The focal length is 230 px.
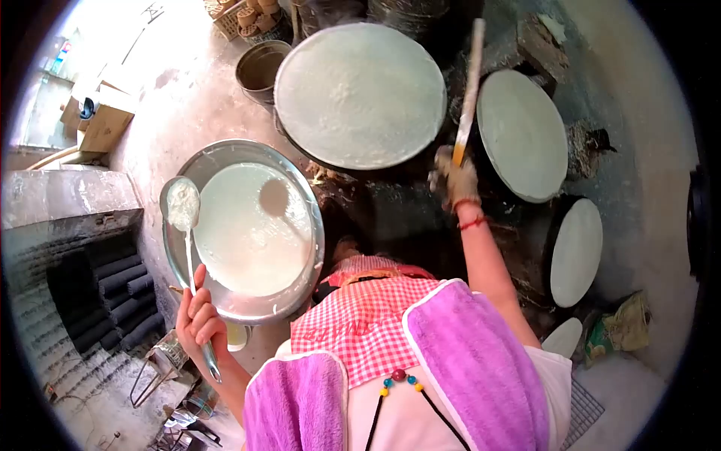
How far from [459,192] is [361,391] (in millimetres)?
358

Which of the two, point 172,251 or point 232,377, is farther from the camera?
point 172,251

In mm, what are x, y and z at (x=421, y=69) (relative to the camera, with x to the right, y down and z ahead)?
(157, -358, 431)

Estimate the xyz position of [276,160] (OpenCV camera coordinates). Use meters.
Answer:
(-0.210, -0.170, 0.586)

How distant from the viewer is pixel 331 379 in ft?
0.611

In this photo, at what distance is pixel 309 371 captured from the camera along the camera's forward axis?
199 millimetres

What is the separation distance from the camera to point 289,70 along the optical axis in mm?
431

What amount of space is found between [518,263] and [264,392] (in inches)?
34.87

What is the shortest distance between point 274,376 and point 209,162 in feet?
2.242

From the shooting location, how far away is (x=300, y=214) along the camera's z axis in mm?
705

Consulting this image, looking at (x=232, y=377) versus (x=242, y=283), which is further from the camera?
(x=242, y=283)

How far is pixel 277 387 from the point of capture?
181 millimetres

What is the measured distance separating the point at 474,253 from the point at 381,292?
0.189m

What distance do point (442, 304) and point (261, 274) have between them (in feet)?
2.074

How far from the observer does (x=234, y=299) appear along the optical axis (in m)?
0.719

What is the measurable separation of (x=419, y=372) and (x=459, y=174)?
346mm

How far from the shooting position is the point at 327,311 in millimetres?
307

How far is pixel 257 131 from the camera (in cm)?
122.7

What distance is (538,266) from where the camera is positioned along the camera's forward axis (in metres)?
0.596

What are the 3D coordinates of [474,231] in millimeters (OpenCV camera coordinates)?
(217, 14, 375)
